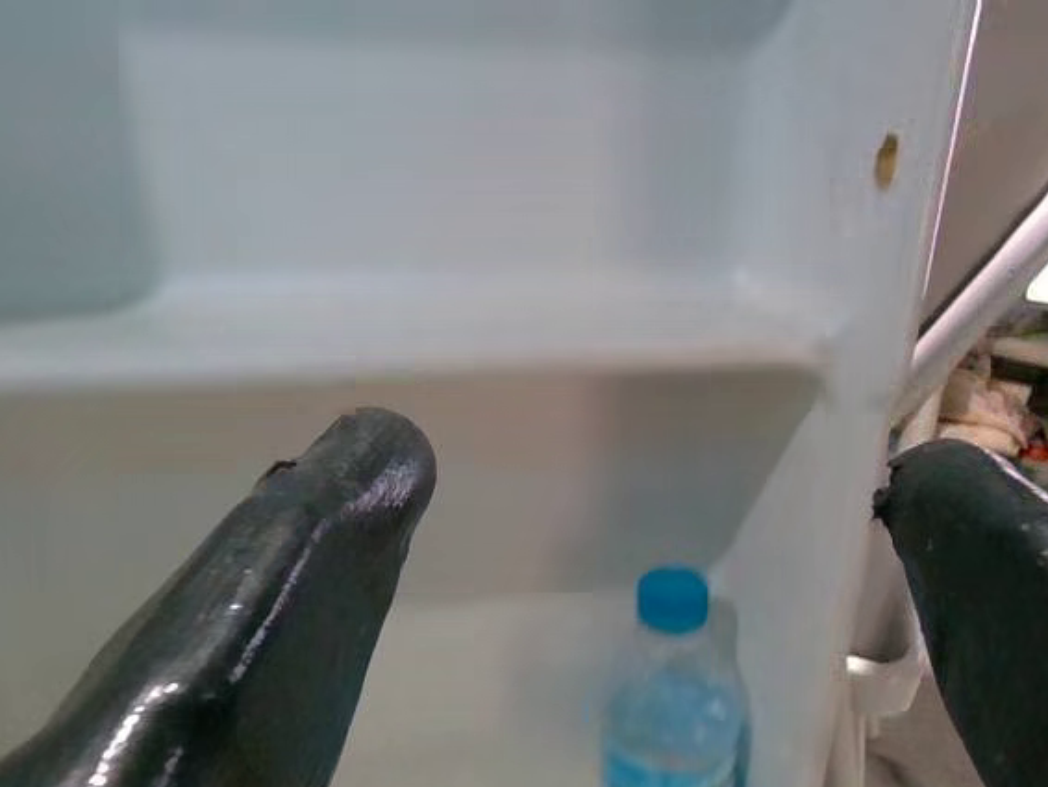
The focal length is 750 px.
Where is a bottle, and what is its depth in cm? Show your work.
Location: (678, 723)
Opposite edges: (604, 709), (747, 709)
Size in pixels = 747 - 604 = 143 px
Real size ≈ 6.4 cm
Distance from the camera = focal length * real size / size in pixels = 750 * 6.4 / 143 = 33.6 cm
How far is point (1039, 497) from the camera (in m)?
0.079
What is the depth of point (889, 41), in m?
0.213
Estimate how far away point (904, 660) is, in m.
0.483
